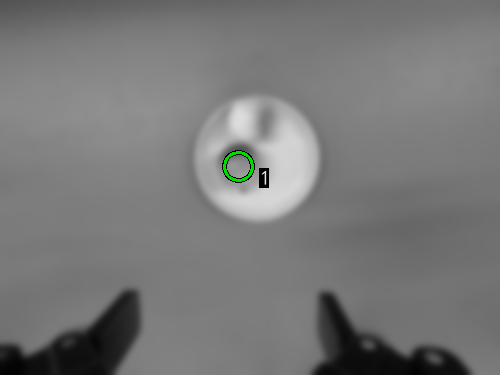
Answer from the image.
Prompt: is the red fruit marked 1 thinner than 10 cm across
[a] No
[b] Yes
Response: [b]

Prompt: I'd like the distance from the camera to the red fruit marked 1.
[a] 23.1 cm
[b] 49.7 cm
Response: [b]

